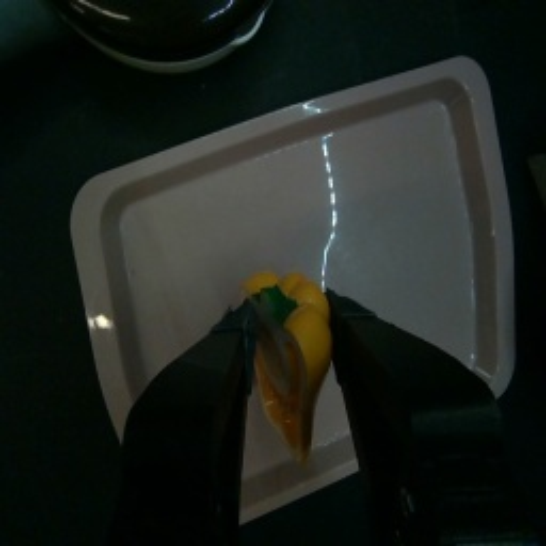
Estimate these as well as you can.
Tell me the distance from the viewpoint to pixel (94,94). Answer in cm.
18.7 cm.

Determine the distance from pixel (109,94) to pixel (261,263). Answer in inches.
4.4 in.

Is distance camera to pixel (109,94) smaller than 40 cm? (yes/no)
Yes.

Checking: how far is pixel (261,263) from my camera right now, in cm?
20.5 cm.

